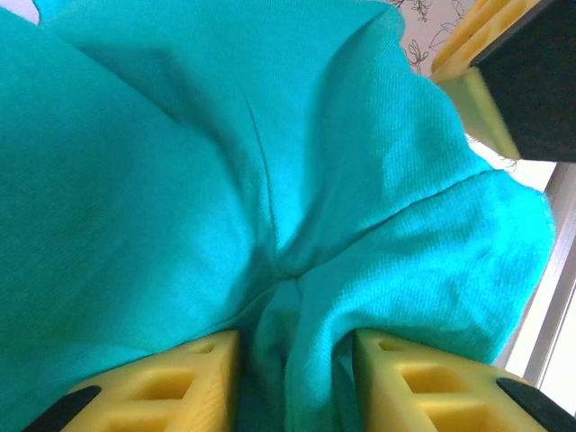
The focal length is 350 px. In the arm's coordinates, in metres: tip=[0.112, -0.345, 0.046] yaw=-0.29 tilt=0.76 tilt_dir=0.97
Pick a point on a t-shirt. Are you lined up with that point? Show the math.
T-shirt: at (180, 180)
Going straight down, the gripper lands at: (297, 344)
Offset right in the image ≈ -0.032 m
Offset up in the image ≈ 0.038 m
Image right, in the arm's axes = (cos(yaw), sin(yaw)) = (cos(-0.29), sin(-0.29)) = (0.958, -0.286)
Image up, in the arm's axes = (-sin(yaw), cos(yaw)) = (0.286, 0.958)
Move = offset right × image right + offset up × image up = -0.032 × (0.958, -0.286) + 0.038 × (0.286, 0.958) = (-0.020, 0.046) m
Target = tip + move = (0.112, -0.345) + (-0.020, 0.046) = (0.092, -0.299) m
Distance to move = √((-0.020)² + 0.046²) = 0.050 m
Lined up (within 0.02 m)? 0.050 ≥ 0.02, so no
